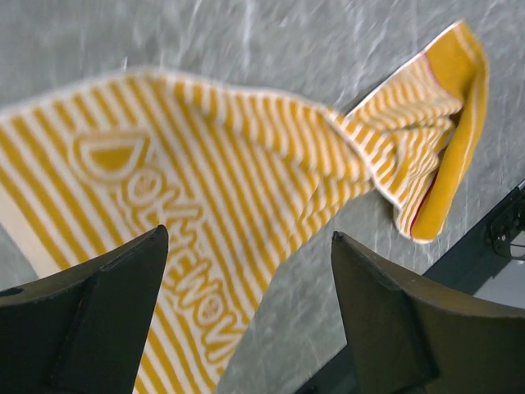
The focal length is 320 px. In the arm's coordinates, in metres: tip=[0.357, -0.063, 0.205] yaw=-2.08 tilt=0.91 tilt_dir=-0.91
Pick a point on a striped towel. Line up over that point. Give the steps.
Striped towel: pixel (243, 170)
Spot straight below the gripper: (174, 204)
Gap right in the picture: about 0.075 m
Gap up in the picture: about 0.035 m
Picture right, in the arm's axes = (cos(yaw), sin(yaw)) = (cos(-2.08), sin(-2.08)) = (-0.487, -0.873)
Picture up, in the arm's axes = (-sin(yaw), cos(yaw)) = (0.873, -0.487)
Move = gap right * picture right + gap up * picture up = 0.075 * (-0.487, -0.873) + 0.035 * (0.873, -0.487) = (-0.006, -0.083) m
New position = tip + move = (0.357, -0.063) + (-0.006, -0.083) = (0.351, -0.146) m
Distance to move = sqrt((-0.006)^2 + (-0.083)^2) = 0.083 m
Lined up before moving (within 0.02 m)? 0.083 >= 0.02, so no
